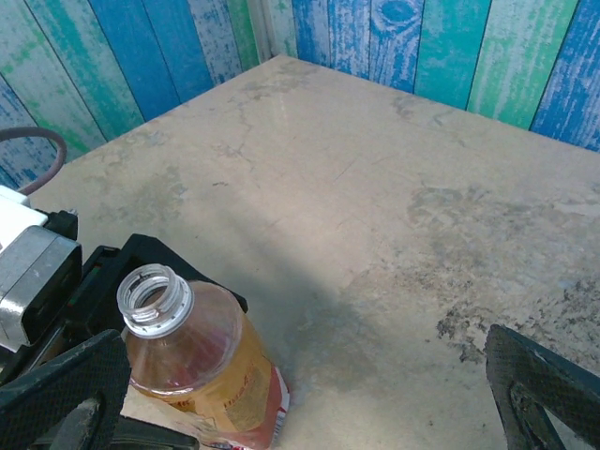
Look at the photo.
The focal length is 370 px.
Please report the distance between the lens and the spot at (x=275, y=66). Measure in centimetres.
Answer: Close to 74.2 centimetres.
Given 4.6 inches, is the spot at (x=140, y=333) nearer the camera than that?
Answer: nope
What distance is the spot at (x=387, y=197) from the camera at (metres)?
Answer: The camera is 0.437 metres from the spot at (x=387, y=197).
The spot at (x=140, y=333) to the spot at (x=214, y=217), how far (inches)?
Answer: Straight line: 11.9 inches.
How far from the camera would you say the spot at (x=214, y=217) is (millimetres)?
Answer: Around 453 millimetres.
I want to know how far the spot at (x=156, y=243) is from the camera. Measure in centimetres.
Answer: 24.1 centimetres from the camera.
